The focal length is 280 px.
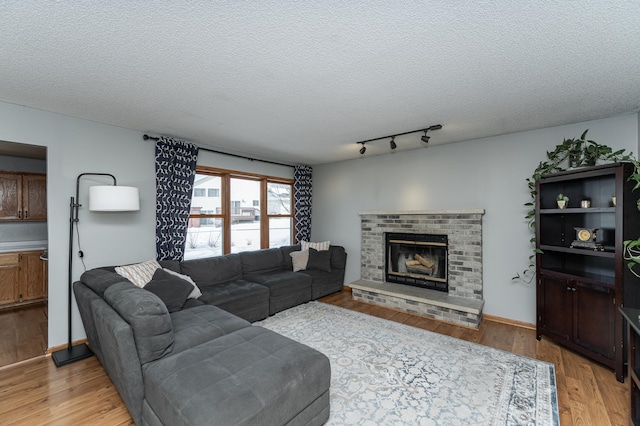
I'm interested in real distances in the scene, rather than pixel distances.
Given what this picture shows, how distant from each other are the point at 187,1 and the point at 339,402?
2750 millimetres

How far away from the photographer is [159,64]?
203 cm

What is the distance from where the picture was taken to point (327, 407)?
195 centimetres

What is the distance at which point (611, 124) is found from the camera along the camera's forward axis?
3.11 m

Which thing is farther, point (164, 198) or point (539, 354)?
point (164, 198)

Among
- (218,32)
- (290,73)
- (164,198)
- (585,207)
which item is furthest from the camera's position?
(164,198)

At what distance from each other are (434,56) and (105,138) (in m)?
3.65

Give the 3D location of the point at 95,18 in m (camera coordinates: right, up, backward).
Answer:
(-1.24, 1.07, -1.55)

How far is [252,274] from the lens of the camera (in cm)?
449

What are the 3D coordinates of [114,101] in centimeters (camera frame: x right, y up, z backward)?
(-196, 106, -268)

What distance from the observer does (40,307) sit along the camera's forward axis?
14.4 ft

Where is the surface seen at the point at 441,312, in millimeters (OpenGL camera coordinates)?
(1664, -1363, -3855)

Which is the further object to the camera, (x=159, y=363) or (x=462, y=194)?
(x=462, y=194)

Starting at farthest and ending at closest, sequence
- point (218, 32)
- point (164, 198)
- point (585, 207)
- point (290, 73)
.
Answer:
point (164, 198)
point (585, 207)
point (290, 73)
point (218, 32)

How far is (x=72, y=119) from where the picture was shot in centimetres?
312

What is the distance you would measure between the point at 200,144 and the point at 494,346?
184 inches

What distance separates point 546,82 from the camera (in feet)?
7.57

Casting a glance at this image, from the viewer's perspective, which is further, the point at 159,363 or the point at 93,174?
the point at 93,174

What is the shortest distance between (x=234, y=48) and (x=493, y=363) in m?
3.48

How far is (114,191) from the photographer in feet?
9.66

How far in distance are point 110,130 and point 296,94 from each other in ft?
8.12

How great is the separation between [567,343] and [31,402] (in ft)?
15.9

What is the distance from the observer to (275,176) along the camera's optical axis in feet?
18.1
